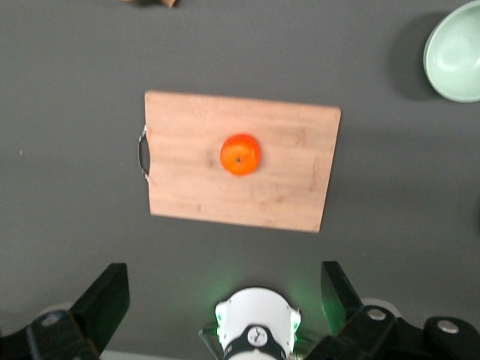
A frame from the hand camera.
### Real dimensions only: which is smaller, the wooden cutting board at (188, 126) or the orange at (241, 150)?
The orange.

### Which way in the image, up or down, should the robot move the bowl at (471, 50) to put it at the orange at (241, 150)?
Down.

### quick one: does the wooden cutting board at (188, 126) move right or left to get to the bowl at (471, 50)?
Right.

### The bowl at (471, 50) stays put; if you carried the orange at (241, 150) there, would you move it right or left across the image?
Right.

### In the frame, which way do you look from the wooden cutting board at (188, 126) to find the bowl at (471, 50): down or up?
Up.

